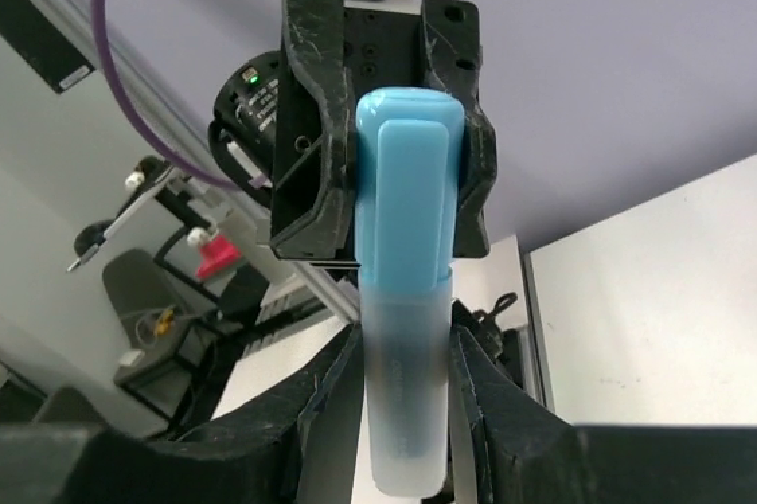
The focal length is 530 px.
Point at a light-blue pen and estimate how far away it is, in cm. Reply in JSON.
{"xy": [410, 128], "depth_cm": 11.5}
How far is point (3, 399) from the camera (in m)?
2.38
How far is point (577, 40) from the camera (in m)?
0.63
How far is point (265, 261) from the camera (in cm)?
116.4
